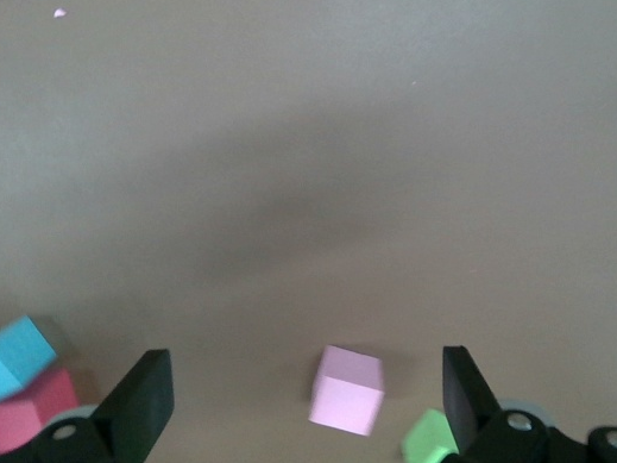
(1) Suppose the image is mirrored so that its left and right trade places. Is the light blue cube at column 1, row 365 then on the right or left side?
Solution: Right
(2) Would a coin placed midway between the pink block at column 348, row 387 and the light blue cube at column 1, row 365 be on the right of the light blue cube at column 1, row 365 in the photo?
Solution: Yes
